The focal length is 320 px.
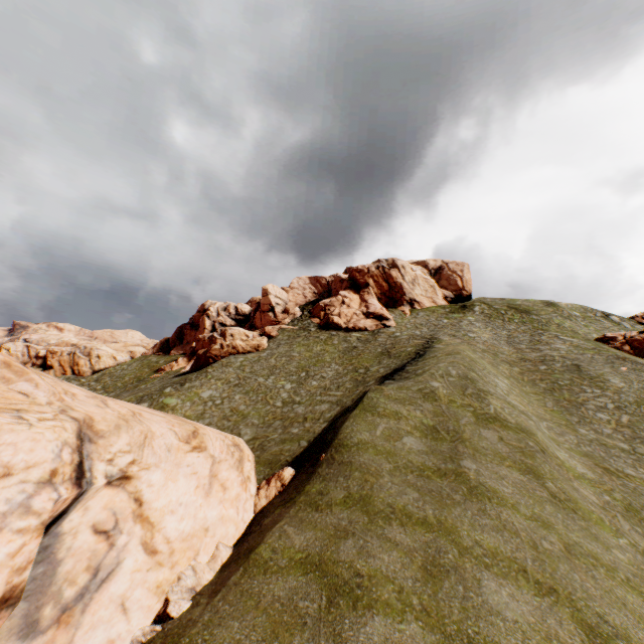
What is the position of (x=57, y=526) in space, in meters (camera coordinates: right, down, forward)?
(-6.88, 5.33, 8.38)

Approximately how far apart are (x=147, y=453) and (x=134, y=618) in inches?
176

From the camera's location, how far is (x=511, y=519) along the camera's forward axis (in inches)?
464

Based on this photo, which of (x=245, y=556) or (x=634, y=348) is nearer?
(x=245, y=556)

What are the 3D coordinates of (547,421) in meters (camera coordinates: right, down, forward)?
(15.54, 6.82, 22.16)

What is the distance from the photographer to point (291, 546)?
1080 centimetres

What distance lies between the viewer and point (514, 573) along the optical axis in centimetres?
974

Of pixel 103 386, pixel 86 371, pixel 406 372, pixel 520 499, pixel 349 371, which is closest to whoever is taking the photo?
pixel 520 499

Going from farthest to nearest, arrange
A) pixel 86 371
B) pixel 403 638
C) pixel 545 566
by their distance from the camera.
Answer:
pixel 86 371
pixel 545 566
pixel 403 638

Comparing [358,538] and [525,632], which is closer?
[525,632]

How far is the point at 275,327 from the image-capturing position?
187ft

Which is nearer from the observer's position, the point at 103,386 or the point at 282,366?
the point at 282,366

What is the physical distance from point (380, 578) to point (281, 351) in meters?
37.7

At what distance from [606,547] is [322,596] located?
11127mm

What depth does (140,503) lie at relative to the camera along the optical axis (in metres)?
10.3

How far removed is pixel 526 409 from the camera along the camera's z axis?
22969 millimetres

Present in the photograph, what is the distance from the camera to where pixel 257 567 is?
1019 cm

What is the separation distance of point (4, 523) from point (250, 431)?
22120 mm

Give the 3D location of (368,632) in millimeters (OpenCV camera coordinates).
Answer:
(1138, 7551, 7832)

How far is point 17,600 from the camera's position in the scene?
6578 mm

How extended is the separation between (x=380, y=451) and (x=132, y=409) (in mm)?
11130

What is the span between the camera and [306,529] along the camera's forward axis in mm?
11602

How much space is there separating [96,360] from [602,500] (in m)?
75.0
